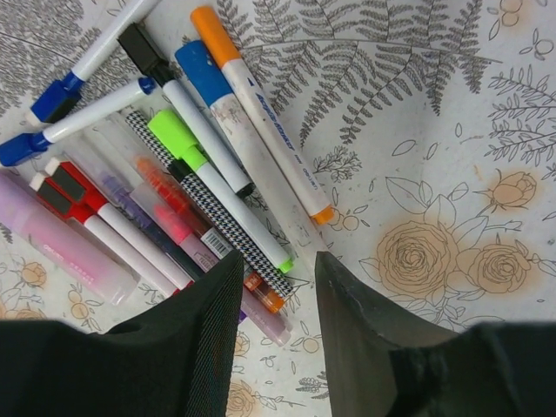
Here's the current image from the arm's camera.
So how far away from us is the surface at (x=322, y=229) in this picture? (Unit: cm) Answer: roughly 20.1 cm
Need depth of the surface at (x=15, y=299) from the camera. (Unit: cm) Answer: roughly 25.3 cm
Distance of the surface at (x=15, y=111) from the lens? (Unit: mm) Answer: roughly 225 mm
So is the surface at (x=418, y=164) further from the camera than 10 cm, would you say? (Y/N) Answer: Y
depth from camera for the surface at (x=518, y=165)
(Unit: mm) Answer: roughly 176 mm
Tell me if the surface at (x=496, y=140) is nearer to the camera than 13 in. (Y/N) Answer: Y
